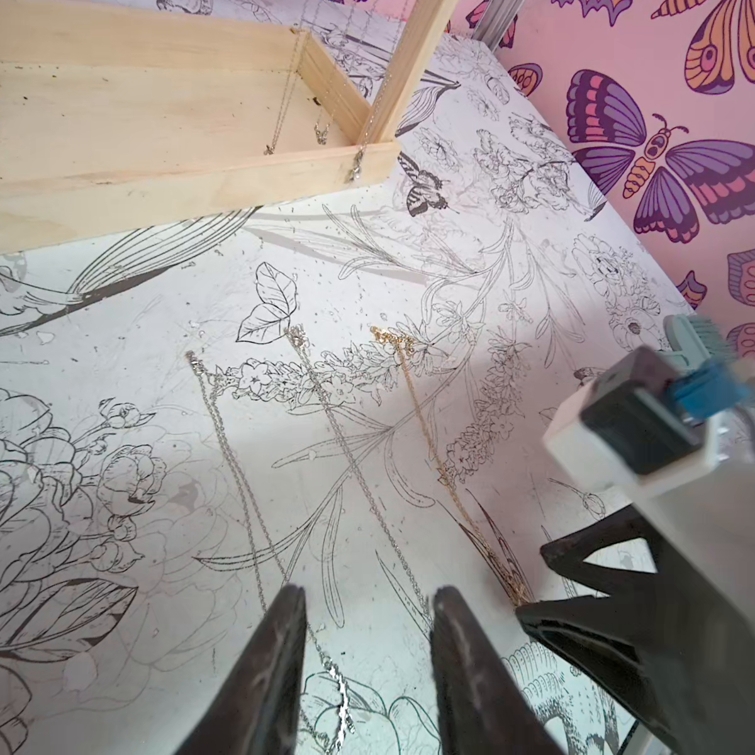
Q1. Report the depth value at the pale wooden jewelry display stand at column 100, row 114.
A1. 11.6 inches

Q2. Find the left/right offset of the pale wooden jewelry display stand at column 100, row 114 relative to the tips of the gripper.
A2. left by 7.4 inches

Q3. wrist cam: the pale wooden jewelry display stand at column 100, row 114 above or below the jaws' center line, how far
A3. up by 4.1 inches

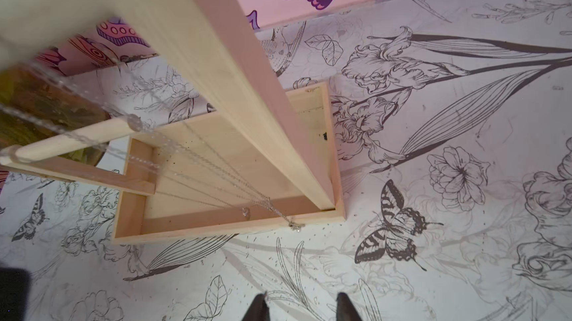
Q4. Report the depth value at the pale wooden jewelry display stand at column 268, row 131.
A4. 3.5 inches

Q5. Find the left/right offset of the pale wooden jewelry display stand at column 268, row 131 relative to the tips of the gripper.
A5. left by 0.5 inches

Q6. wrist cam: the pale wooden jewelry display stand at column 268, row 131 above or below the jaws' center line, how far
A6. up by 2.5 inches

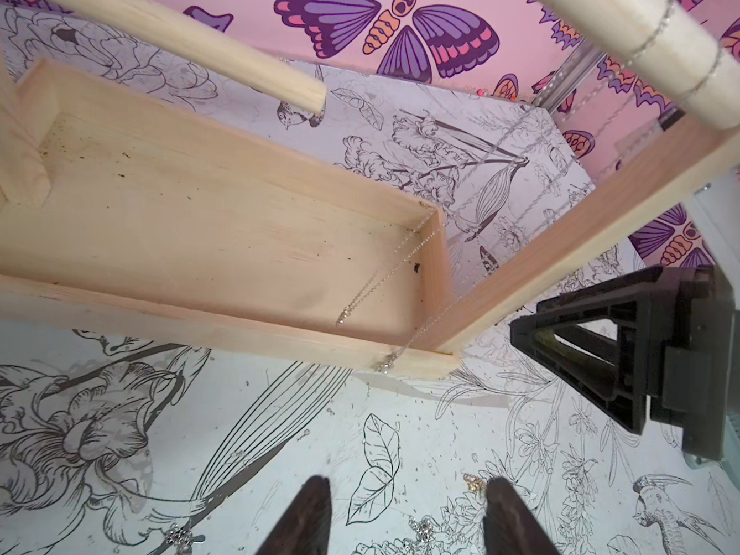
Q7. Report the depth value at the pale wooden jewelry display stand at column 113, row 214.
A7. 9.6 inches

Q8. Find the left/right offset of the pale wooden jewelry display stand at column 113, row 214 relative to the tips of the gripper.
A8. left by 7.6 inches

Q9. wrist cam: the pale wooden jewelry display stand at column 113, row 214 above or below the jaws' center line, how far
A9. up by 0.7 inches

